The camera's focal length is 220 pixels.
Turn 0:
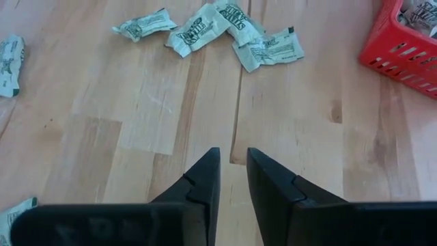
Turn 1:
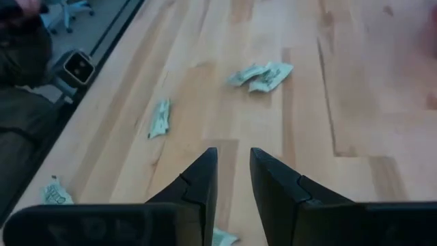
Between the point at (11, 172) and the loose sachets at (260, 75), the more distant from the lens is the point at (11, 172).
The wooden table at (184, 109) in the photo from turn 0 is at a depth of 179 mm.
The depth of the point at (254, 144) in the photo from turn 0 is 172 mm.
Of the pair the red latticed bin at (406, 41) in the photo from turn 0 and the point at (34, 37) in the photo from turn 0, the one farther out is the point at (34, 37) in the photo from turn 0.
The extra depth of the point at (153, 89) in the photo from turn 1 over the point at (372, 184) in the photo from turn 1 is 153 mm.
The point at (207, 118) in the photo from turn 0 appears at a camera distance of 177 mm.
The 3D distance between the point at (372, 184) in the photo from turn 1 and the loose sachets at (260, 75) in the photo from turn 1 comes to 157 mm.
